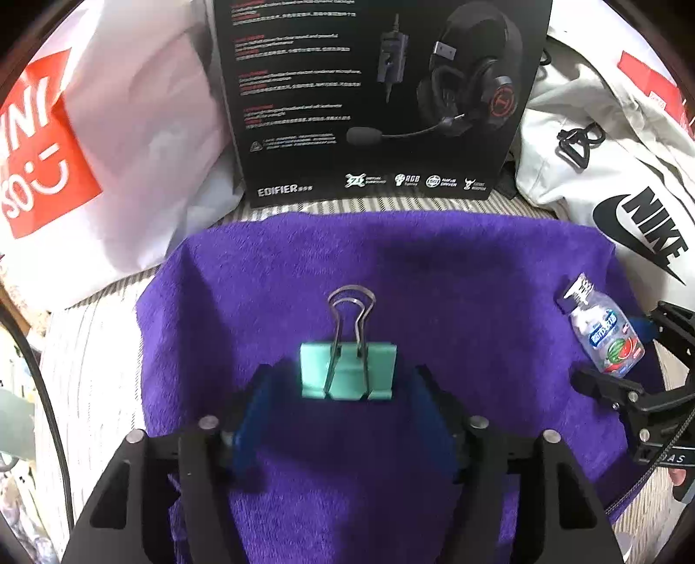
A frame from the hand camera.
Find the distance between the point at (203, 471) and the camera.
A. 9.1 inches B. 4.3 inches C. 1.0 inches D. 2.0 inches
D
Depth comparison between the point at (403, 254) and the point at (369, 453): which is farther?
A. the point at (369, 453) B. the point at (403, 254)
B
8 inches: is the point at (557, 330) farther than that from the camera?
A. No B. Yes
A
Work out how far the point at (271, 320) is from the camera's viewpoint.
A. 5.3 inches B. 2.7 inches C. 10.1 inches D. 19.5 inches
A
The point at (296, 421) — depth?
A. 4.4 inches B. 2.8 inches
A
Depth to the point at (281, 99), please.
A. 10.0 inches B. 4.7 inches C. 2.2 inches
B
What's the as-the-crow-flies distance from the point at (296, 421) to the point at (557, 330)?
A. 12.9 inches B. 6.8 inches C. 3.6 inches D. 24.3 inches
B
